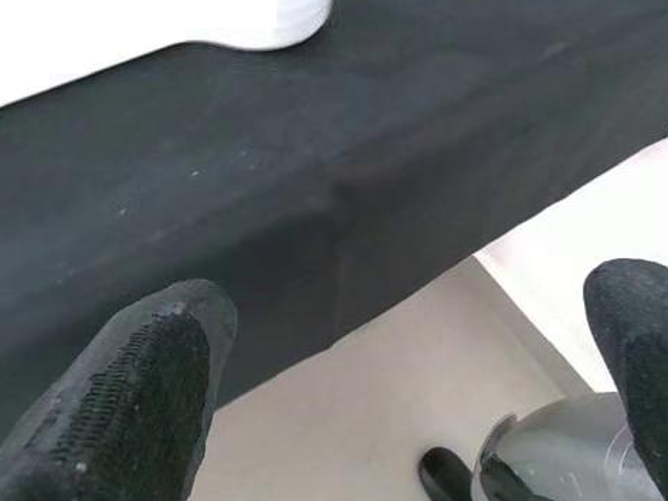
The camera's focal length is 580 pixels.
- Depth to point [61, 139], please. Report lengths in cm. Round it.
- Roughly 22 centimetres
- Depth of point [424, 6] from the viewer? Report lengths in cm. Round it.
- Roughly 29 centimetres
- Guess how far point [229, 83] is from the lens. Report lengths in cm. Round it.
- Roughly 25 centimetres
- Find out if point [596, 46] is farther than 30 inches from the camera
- No
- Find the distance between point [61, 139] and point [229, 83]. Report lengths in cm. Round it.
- Roughly 7 centimetres
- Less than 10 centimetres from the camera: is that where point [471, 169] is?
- No
